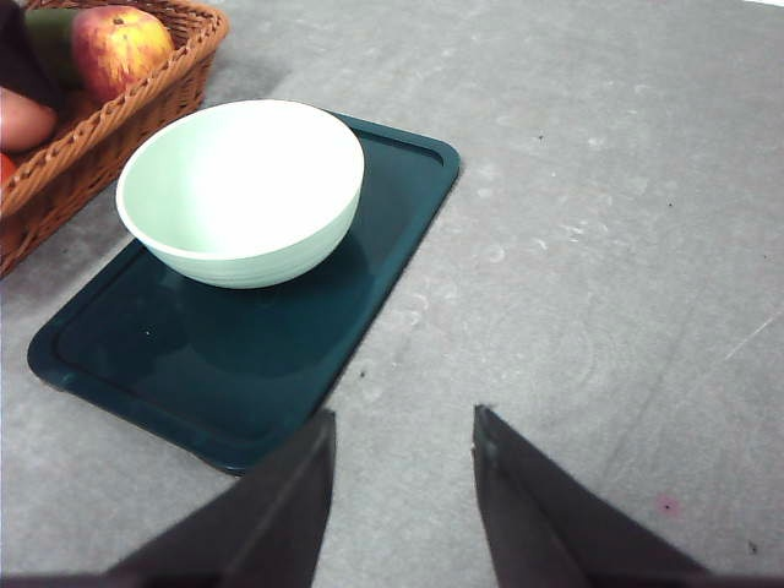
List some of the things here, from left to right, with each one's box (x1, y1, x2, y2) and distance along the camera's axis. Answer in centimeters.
brown wicker basket: [0, 0, 228, 276], 33.4 cm
red tomato: [0, 153, 17, 185], 33.5 cm
dark green vegetable: [24, 9, 82, 89], 39.4 cm
dark green tray: [28, 115, 459, 474], 29.4 cm
light green bowl: [116, 100, 364, 288], 35.0 cm

